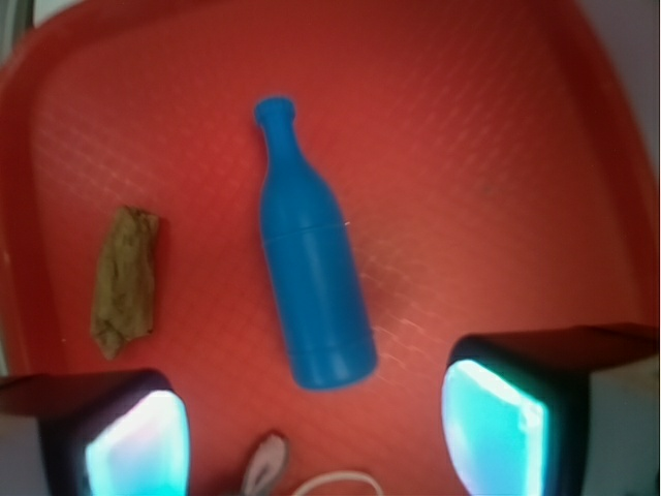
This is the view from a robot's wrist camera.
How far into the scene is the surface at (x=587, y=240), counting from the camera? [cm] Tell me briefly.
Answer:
The distance from the camera to the surface at (x=587, y=240) is 14.6 cm.
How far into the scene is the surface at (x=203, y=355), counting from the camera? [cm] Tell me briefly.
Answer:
The distance from the camera to the surface at (x=203, y=355) is 14.5 cm.
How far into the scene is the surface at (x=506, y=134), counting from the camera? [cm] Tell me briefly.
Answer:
The distance from the camera to the surface at (x=506, y=134) is 15.0 cm.
